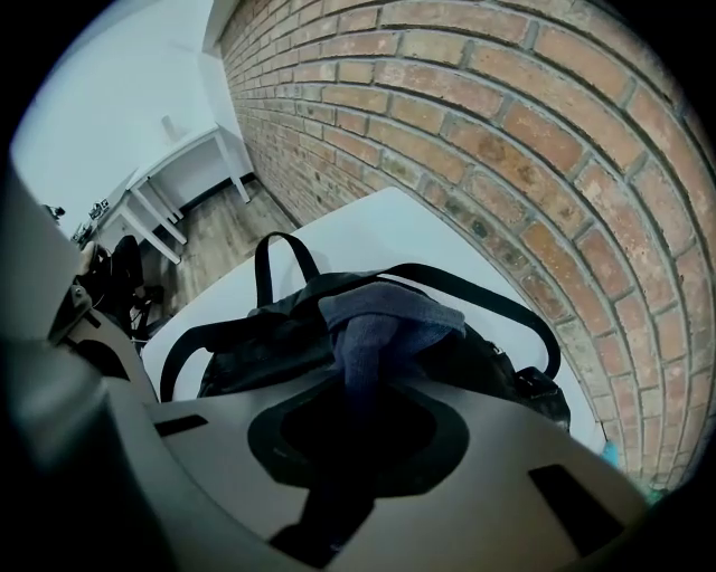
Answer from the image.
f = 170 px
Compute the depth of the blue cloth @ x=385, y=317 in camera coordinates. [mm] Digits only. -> 111
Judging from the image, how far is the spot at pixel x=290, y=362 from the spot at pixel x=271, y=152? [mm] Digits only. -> 1190
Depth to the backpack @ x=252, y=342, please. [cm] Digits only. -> 14.7
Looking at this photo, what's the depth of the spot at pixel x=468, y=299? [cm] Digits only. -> 23.0
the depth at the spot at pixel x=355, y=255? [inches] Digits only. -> 10.0
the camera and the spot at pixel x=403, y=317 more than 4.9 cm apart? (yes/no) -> Yes.
